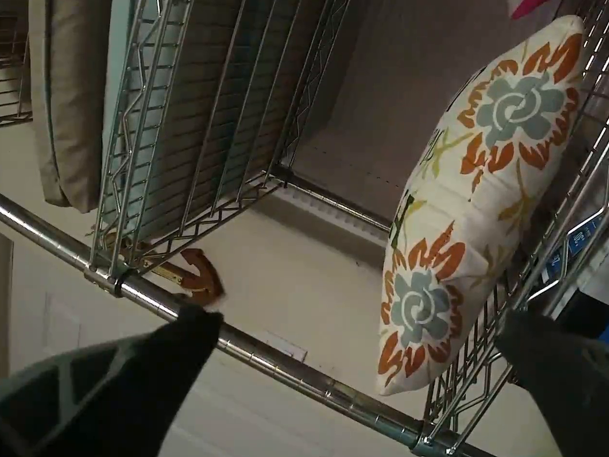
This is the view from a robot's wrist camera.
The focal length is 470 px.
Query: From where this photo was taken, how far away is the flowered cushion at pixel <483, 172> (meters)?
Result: 0.357
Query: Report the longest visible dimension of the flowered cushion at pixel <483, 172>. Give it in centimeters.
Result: 31.1
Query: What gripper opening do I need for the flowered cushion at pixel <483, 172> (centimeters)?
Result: 10.4
